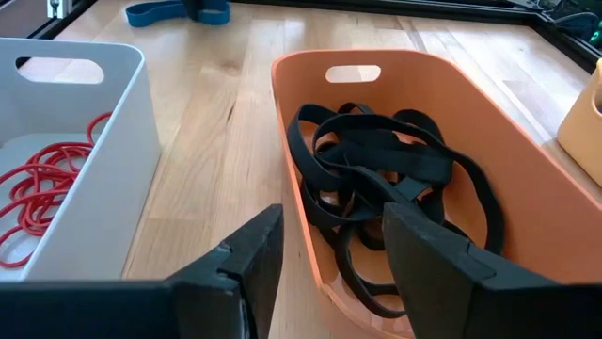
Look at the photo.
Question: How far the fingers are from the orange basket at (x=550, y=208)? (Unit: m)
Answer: 0.146

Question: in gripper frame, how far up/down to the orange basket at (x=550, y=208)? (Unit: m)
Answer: 0.026 down

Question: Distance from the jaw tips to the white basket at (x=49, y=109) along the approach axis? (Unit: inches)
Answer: 5.7

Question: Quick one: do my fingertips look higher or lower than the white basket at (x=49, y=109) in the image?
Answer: lower

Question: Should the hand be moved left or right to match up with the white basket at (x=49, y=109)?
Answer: left

